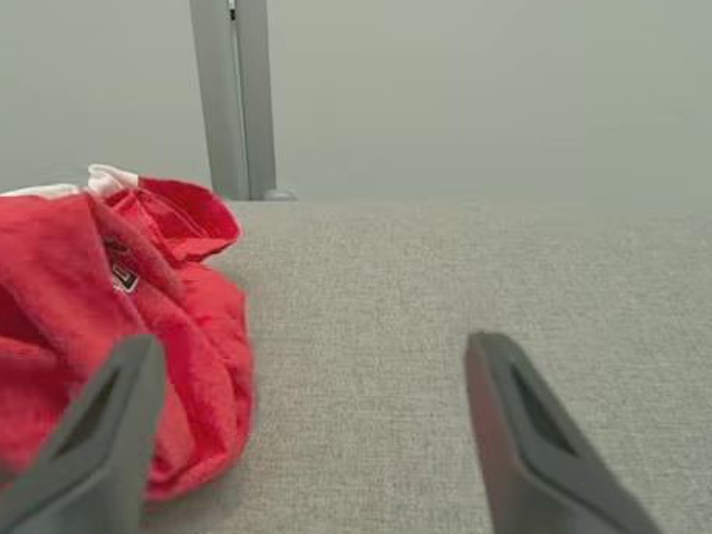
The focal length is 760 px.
Q1. Does the surface at (398, 234) lie beyond 0.2 meters of the camera?
A1. yes

Q2. Does the surface at (129, 126) lie beyond 0.6 meters of the camera?
A2. yes

Q3. Does the surface at (596, 347) lie beyond 0.72 meters of the camera?
A3. no

Q4. Does the surface at (510, 525) lie beyond 0.05 meters of the camera?
A4. yes

Q5. Does the surface at (653, 308) lie beyond 0.6 meters of the camera?
A5. no

